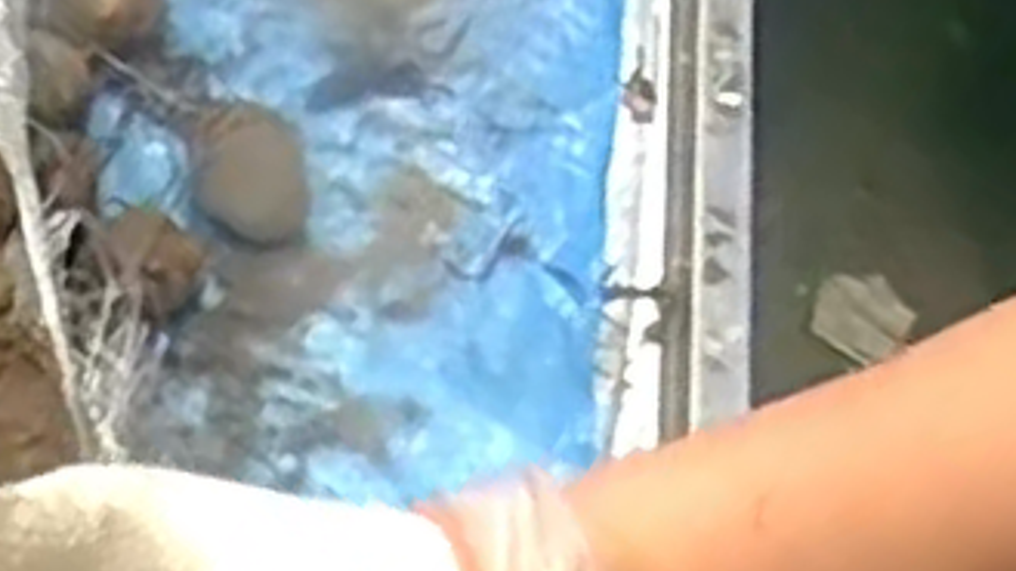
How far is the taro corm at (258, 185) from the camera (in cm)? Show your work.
Endpoints: (251, 102), (251, 249)
Actual span ≈ 5.3 cm
Span in pixels = 249 - 102 = 147 px
Focal length ≈ 1770 px
Depth = focal length × actual span / span in pixels = 1770 × 5.3 / 147 = 63.8 cm
